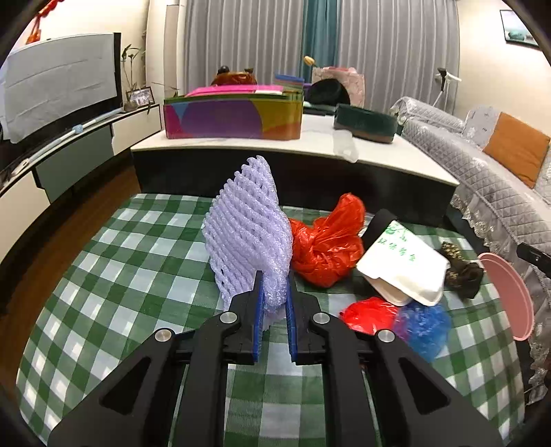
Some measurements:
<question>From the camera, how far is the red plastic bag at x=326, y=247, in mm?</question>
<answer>209 millimetres</answer>
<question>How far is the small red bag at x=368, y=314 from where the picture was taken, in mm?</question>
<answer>165 millimetres</answer>
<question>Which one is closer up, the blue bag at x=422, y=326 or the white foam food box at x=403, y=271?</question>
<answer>the blue bag</answer>
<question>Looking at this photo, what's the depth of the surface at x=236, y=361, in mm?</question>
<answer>62 millimetres</answer>
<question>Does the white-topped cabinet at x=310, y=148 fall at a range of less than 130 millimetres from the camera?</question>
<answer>no</answer>
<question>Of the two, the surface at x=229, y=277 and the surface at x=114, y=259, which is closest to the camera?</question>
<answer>the surface at x=229, y=277</answer>
